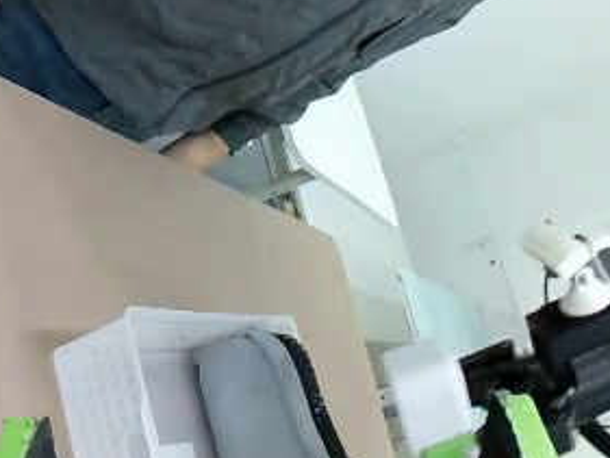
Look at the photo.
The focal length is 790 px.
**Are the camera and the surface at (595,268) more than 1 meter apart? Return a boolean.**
False

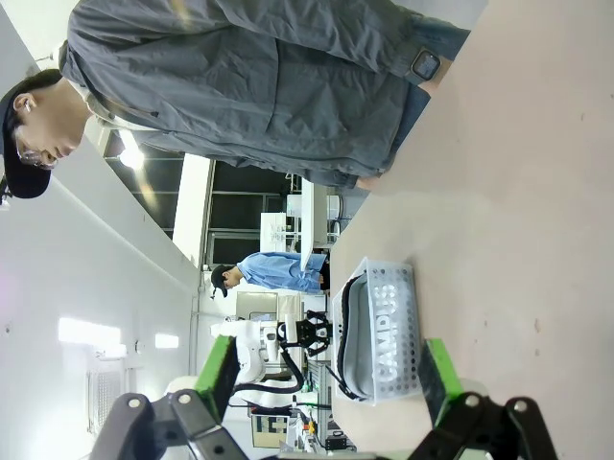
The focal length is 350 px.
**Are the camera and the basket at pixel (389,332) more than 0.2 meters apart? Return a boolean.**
True

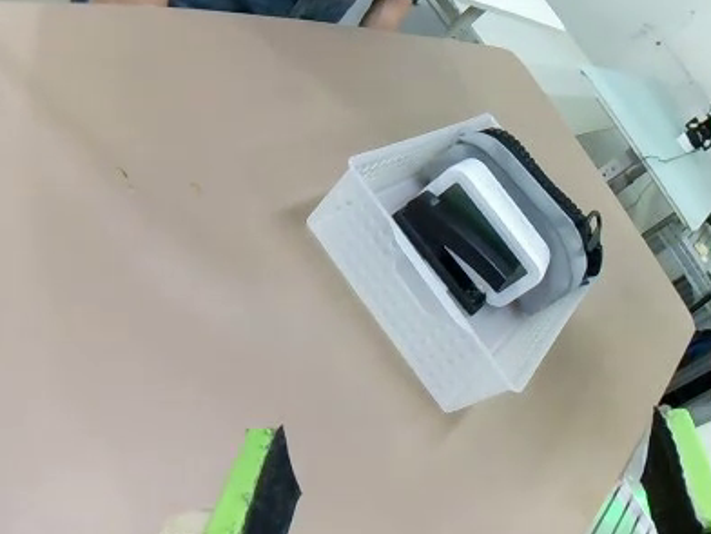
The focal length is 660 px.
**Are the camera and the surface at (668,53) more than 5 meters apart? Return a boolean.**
False

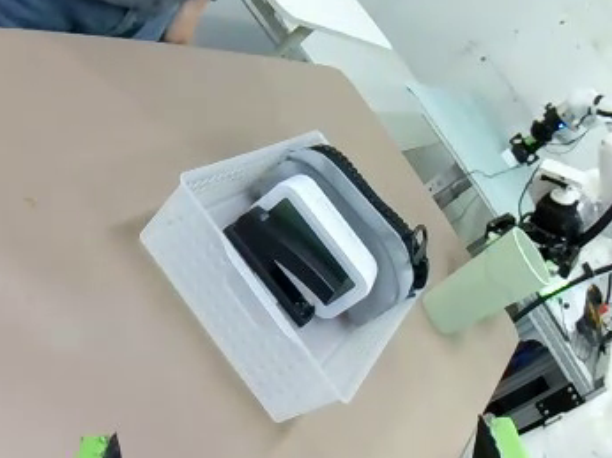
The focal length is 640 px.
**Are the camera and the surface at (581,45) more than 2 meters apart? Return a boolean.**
True

